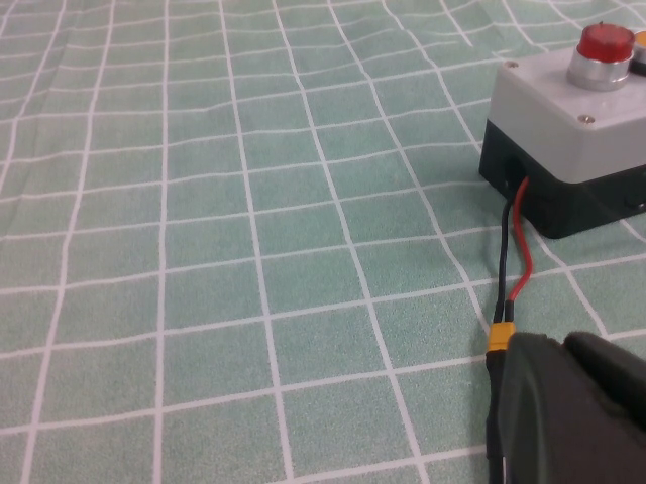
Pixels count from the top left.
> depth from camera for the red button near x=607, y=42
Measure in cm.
28 cm.
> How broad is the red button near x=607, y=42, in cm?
2 cm.
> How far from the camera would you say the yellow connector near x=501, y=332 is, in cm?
26 cm.
